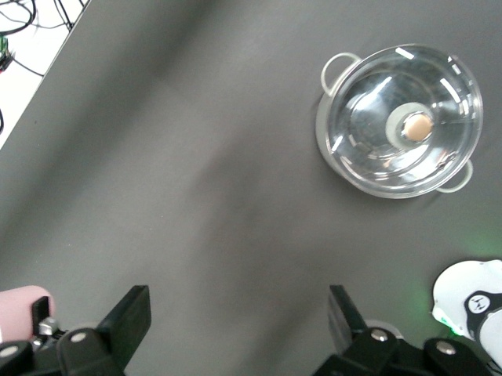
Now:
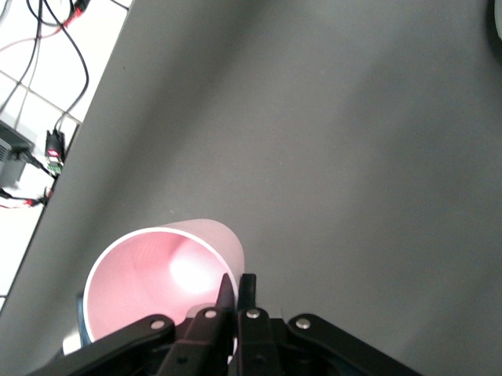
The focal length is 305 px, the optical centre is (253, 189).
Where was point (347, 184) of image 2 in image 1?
[213, 239]
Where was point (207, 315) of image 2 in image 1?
on the gripper
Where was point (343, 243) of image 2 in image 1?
[209, 285]
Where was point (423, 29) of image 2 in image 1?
[272, 130]
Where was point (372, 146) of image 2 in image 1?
[234, 211]
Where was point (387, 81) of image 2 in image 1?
[246, 164]
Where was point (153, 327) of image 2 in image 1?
on the gripper
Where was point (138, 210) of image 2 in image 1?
[40, 240]
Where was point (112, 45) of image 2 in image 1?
[27, 101]
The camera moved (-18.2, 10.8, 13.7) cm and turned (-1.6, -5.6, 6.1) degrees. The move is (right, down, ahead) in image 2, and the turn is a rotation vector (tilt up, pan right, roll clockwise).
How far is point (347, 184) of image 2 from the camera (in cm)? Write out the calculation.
Match in image 1: (213, 239)
Lens distortion: small
With the camera's turn undone = (213, 239) rotated by (1.6, 5.6, -6.1) degrees = (248, 232)
Parallax in x = 248 - 347 = -99 px
Pixels from centre = 248 - 253 = -5 px
Depth = (focal length * move right - pixels from centre * move ahead) / parallax = (305 * (-18.2) - (-5) * 13.7) / (-99) = (-5551 - (-68.5)) / (-99) = -5482.5 / (-99) = 55.4 cm
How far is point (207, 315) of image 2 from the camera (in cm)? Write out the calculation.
Match in image 1: it moves with the camera, so can't triangulate
Depth by eye: about 11.9 cm
